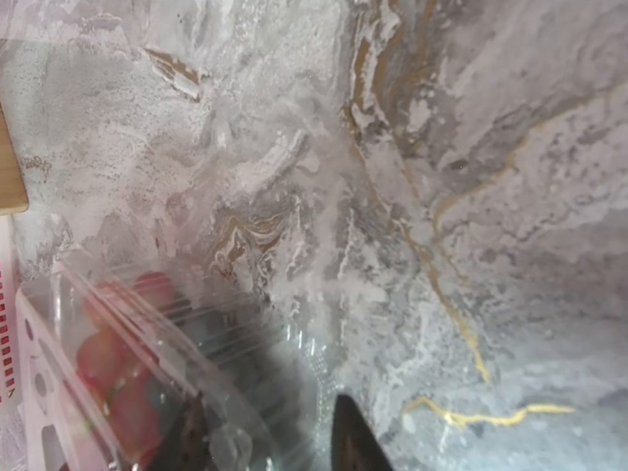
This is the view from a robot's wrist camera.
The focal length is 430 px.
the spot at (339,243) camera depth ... 0.147m
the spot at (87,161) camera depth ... 0.270m
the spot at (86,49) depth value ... 0.245m
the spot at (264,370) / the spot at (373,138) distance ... 0.104m
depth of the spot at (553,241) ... 0.107m
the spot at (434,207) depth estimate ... 0.123m
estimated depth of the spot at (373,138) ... 0.130m
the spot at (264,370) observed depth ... 0.186m
